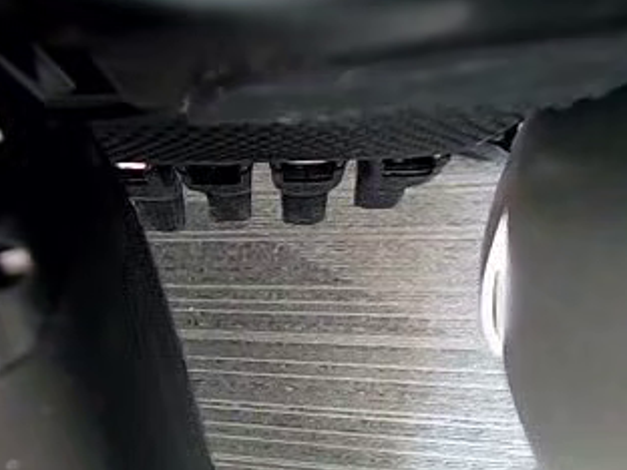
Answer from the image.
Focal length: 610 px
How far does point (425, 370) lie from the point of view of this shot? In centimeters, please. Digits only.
70
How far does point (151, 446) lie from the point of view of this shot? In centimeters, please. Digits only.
6
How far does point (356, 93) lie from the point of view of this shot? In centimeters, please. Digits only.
6
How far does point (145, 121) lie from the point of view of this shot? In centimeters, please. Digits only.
7
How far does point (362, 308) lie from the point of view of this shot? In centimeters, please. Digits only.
71
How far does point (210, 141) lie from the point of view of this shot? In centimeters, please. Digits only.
8
